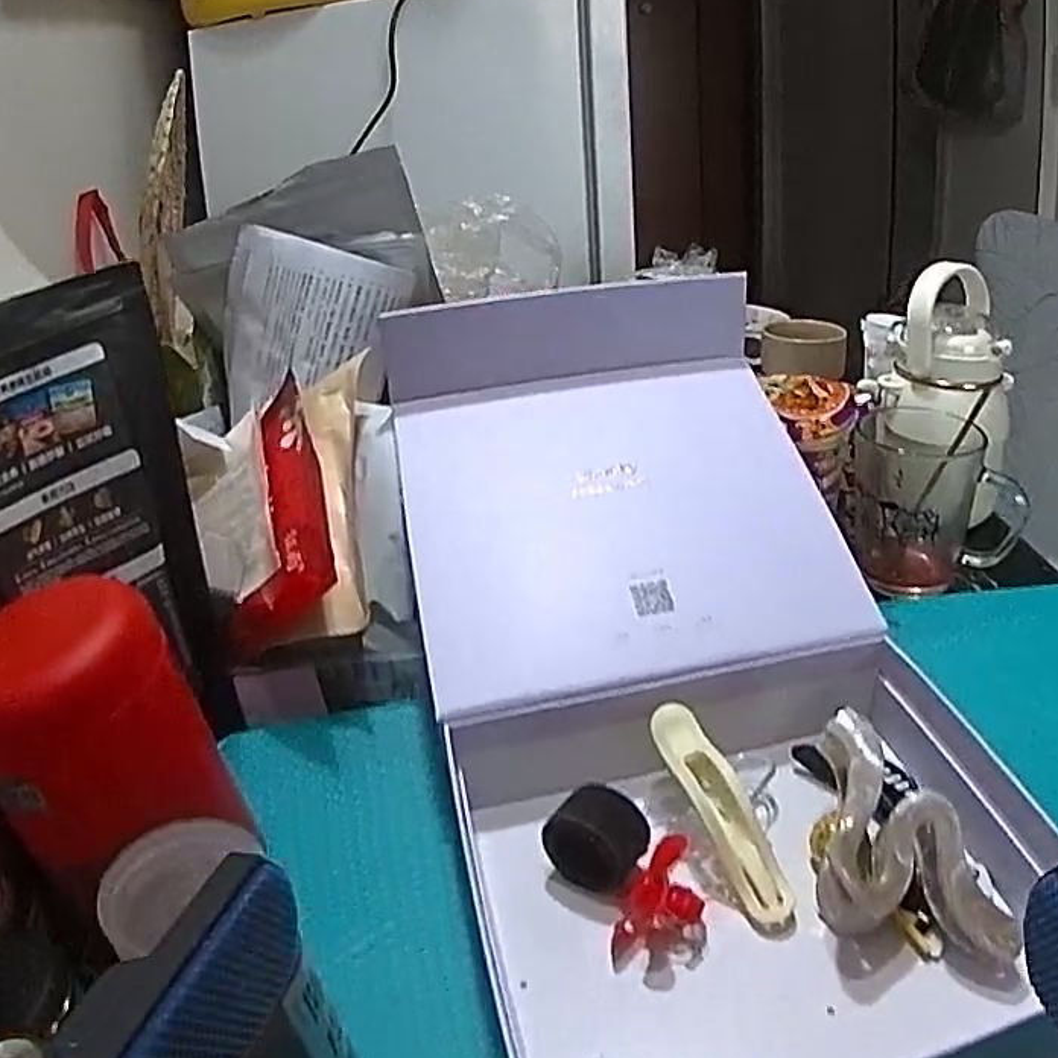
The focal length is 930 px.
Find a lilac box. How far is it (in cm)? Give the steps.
Pixel: (625, 538)
Edge pixels: (452, 783), (922, 677)
Size in pixels = √((922 − 452)² + (783 − 677)²) = 482 px
True size ≈ 22.9 cm
Depth = focal length × true size / size in pixels = 930 × 22.9 / 482 = 44.2 cm
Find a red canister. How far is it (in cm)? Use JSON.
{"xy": [67, 704], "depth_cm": 28.8}
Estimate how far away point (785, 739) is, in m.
0.465
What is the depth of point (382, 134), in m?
0.928
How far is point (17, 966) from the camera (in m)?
0.261
